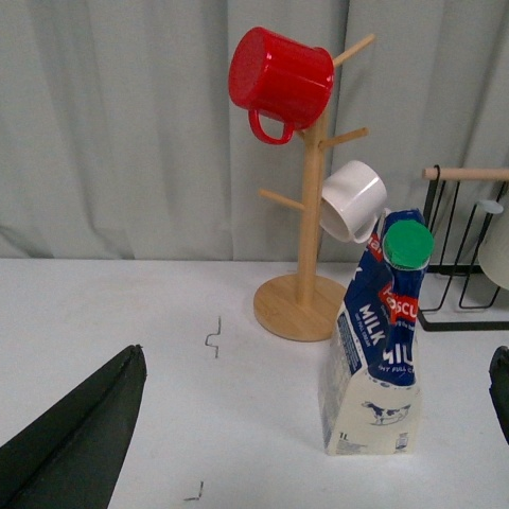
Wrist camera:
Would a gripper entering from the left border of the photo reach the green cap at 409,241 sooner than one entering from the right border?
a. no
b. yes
a.
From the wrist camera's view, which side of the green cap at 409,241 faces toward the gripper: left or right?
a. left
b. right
a.
